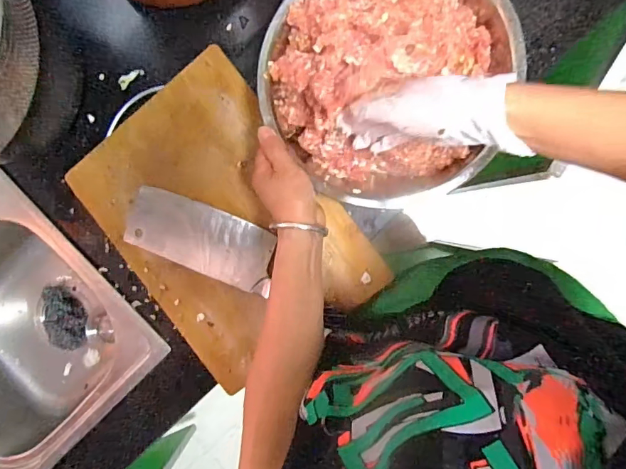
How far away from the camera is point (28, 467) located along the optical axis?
0.601 meters

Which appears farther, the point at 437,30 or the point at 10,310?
the point at 10,310

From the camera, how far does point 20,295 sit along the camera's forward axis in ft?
2.535

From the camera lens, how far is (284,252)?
434 millimetres

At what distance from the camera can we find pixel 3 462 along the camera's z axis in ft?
1.971

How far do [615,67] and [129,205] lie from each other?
125.5 centimetres

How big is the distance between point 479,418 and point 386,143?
0.301m

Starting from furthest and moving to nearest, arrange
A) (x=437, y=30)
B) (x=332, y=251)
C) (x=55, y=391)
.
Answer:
(x=55, y=391) > (x=332, y=251) > (x=437, y=30)

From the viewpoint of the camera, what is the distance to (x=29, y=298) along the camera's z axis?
782mm

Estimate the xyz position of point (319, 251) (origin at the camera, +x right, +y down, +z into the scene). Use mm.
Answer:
(5, 18, 451)

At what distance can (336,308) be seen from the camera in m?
0.545

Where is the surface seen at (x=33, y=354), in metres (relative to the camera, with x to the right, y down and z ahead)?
(-0.498, 0.214, 0.760)

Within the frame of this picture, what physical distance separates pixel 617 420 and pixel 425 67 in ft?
1.090

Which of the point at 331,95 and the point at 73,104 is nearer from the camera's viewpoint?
the point at 331,95

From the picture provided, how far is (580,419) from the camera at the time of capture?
0.234 metres

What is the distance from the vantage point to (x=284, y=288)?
1.393ft

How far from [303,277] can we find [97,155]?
32.9cm

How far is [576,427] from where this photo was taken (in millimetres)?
230

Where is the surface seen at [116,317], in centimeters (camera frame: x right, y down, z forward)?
(-26.8, 11.4, 59.3)

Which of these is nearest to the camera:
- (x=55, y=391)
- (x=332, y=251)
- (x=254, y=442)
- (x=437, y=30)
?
(x=254, y=442)

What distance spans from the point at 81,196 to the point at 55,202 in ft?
0.179

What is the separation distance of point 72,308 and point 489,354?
0.674m

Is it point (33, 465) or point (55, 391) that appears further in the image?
point (55, 391)
